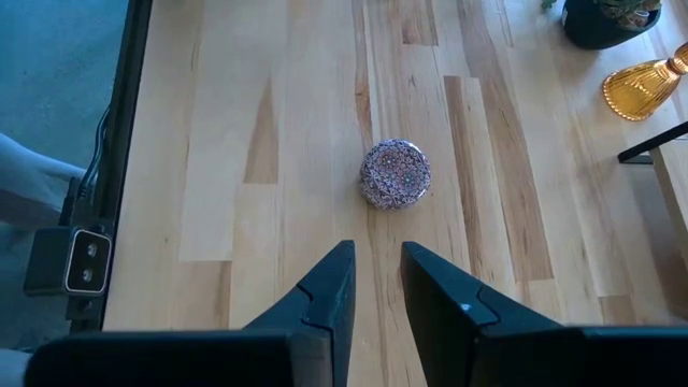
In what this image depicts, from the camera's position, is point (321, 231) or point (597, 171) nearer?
point (321, 231)

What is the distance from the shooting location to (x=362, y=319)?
306 millimetres

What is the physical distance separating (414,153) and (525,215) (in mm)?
144

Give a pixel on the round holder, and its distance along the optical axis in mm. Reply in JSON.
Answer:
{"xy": [395, 173], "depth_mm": 308}

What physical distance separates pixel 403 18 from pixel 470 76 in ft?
0.345

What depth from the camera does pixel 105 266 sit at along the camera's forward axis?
0.890ft

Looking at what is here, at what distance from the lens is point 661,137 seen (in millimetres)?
354

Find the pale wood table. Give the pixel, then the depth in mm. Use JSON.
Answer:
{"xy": [270, 129], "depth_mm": 343}

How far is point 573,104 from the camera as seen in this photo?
1.366ft

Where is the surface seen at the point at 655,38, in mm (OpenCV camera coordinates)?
(417, -215, 474)

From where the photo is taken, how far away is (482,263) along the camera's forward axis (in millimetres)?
339

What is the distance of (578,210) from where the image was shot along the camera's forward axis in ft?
1.229

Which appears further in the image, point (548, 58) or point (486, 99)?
point (548, 58)

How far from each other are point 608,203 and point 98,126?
1.734 feet

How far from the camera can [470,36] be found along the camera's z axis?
42.1 centimetres

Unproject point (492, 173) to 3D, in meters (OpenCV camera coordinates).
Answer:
(0.151, -0.022, 0.370)

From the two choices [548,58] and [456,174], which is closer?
[456,174]

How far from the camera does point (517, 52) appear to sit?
426 millimetres

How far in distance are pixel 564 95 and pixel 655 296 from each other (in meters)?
0.241
